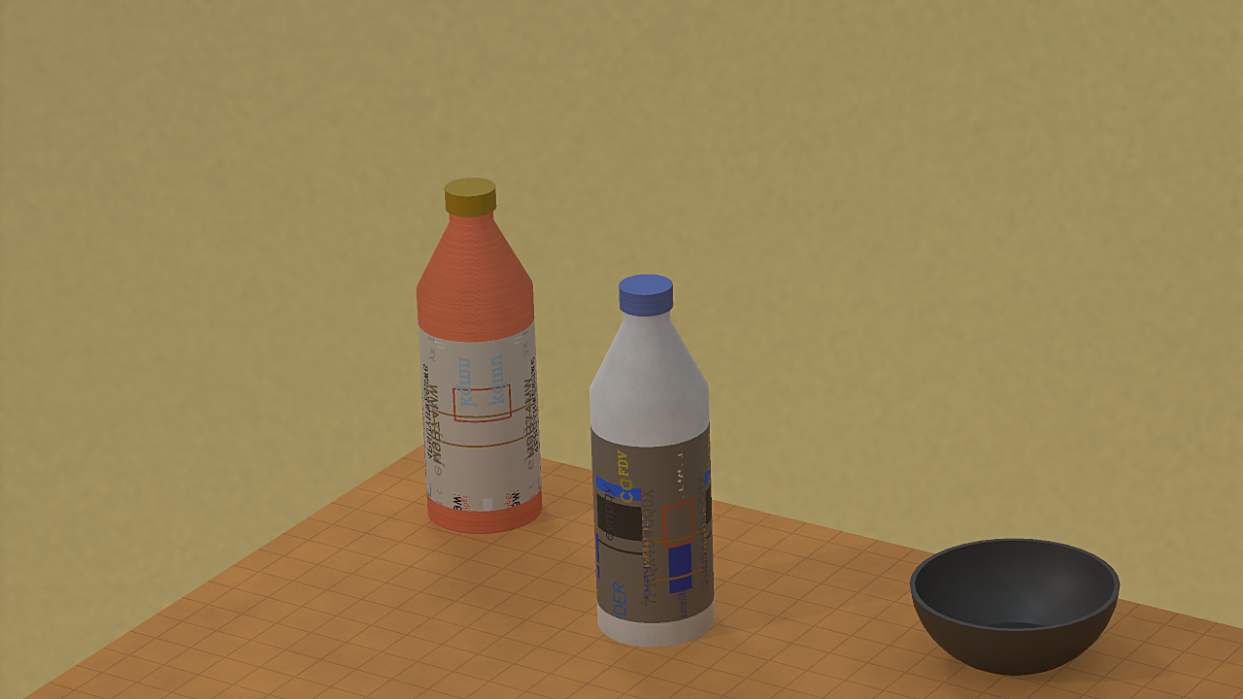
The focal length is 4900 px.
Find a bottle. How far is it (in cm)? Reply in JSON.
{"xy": [652, 478], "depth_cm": 273.4}
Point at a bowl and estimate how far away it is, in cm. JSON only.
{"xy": [1015, 603], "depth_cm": 278.5}
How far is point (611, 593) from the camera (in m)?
2.774
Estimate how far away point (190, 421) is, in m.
5.226
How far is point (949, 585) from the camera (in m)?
2.777
